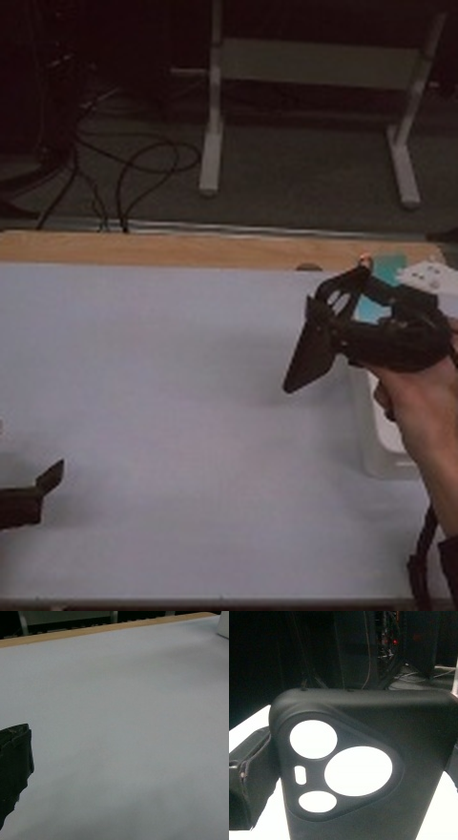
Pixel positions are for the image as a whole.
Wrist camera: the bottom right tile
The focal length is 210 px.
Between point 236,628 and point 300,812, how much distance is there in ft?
4.16

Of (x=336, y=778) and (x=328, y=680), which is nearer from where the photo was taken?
(x=336, y=778)

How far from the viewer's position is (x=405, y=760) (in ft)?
0.28

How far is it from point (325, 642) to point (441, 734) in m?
1.52

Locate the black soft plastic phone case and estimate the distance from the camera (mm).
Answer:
(365, 768), 85 mm

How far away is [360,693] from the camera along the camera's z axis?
0.259 ft

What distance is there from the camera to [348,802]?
0.09 m

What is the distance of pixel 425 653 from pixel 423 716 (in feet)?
5.83

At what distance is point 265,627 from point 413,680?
52.09 inches

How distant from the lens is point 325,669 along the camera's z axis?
1.60 metres

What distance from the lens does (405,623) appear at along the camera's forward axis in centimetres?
180.0

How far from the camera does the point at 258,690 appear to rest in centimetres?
131.1

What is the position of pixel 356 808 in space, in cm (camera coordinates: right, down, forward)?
(0.6, 3.8, 9.4)

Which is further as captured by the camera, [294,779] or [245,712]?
[245,712]

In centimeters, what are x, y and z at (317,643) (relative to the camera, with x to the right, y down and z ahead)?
(-18.9, -58.8, 148.8)

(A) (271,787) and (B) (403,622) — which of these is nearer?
(A) (271,787)

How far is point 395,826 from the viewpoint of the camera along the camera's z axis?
10.3cm

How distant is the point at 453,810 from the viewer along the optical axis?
30.3 cm
